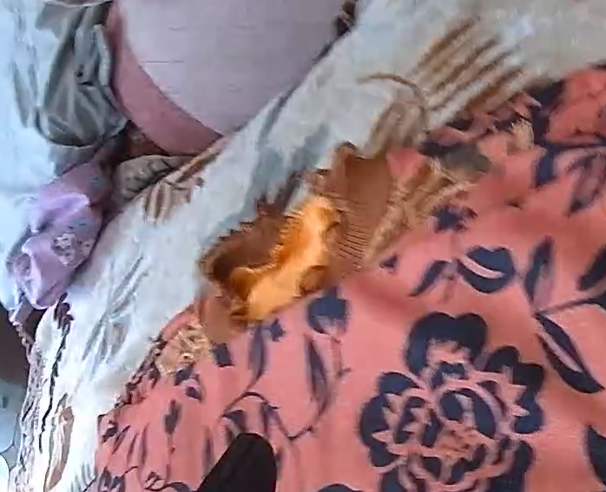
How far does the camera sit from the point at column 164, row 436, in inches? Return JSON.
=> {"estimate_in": 11.8}
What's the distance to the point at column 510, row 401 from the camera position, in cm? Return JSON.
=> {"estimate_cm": 14.0}
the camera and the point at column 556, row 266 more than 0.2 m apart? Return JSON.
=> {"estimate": false}
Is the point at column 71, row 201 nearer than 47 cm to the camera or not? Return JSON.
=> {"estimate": false}
